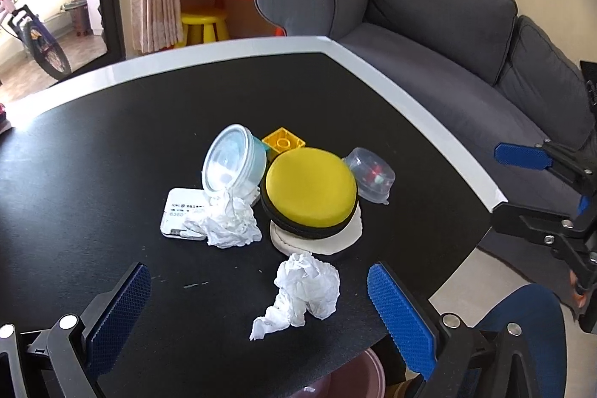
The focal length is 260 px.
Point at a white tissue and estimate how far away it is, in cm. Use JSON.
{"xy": [227, 220], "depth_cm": 17.8}
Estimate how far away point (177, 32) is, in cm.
112.7
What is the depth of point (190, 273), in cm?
18.8
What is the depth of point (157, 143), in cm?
27.0
